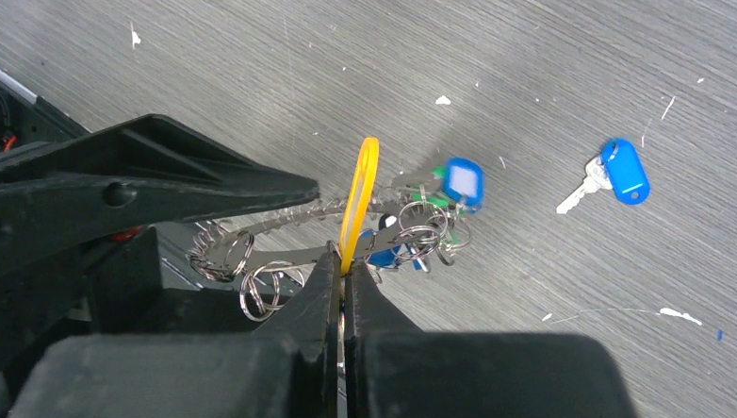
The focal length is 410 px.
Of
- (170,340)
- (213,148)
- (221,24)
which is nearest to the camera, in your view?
(170,340)

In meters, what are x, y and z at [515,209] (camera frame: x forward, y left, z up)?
(0.314, -0.112, -0.001)

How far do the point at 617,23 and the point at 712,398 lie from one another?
0.910 ft

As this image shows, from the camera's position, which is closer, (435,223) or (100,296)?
(100,296)

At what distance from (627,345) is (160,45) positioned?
45.4cm

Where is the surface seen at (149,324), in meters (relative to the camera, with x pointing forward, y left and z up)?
(0.181, 0.100, -0.053)

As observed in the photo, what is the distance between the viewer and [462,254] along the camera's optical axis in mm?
325

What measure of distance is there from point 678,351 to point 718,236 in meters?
0.088

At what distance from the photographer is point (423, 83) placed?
317 millimetres

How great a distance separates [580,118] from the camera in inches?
11.79

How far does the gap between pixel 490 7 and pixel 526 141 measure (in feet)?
0.333

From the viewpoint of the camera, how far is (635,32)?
0.288 metres

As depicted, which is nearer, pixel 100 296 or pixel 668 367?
pixel 100 296

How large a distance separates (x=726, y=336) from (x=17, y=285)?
407 millimetres

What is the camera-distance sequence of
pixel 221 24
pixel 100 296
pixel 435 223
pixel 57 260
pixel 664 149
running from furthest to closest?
pixel 221 24 > pixel 664 149 > pixel 435 223 > pixel 100 296 > pixel 57 260

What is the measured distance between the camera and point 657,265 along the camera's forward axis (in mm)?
299

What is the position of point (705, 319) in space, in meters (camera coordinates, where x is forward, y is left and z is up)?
(0.297, -0.241, -0.079)

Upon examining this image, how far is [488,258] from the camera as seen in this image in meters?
0.321

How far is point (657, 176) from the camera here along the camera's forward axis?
29.4 centimetres

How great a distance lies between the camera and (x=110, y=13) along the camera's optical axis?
0.360 m

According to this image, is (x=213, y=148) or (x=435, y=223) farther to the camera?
(x=435, y=223)

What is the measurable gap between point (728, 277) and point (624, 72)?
161 millimetres

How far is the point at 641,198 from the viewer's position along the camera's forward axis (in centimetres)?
29.6
